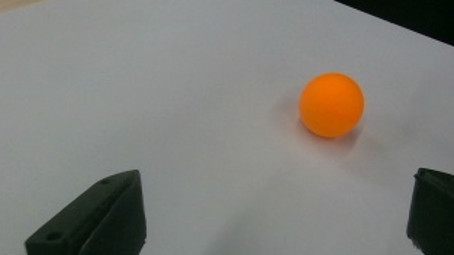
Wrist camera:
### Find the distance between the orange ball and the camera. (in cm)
18.5cm

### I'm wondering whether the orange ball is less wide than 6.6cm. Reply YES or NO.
YES

